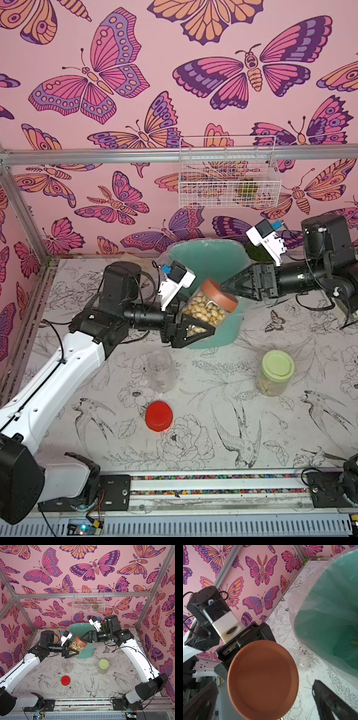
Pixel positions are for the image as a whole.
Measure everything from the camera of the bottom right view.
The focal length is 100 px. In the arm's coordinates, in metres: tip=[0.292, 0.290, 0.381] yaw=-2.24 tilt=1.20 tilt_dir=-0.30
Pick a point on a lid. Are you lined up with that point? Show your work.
Lid: at (263, 679)
Spot straight below the gripper: (276, 688)
Offset right in the image: about -0.010 m
Offset up in the image: about 0.008 m
Image right, in the arm's axes = (cos(yaw), sin(yaw)) = (cos(-2.24), sin(-2.24)) = (-0.620, -0.784)
Image up, in the arm's axes = (-sin(yaw), cos(yaw)) = (0.784, -0.620)
Move = offset right * image right + offset up * image up = -0.010 * (-0.620, -0.784) + 0.008 * (0.784, -0.620) = (0.012, 0.003) m
Target = tip + move = (0.292, 0.290) + (0.012, 0.003) = (0.304, 0.293) m
Distance to move = sqrt(0.012^2 + 0.003^2) = 0.012 m
Lined up (within 0.02 m)? 0.012 < 0.02, so yes
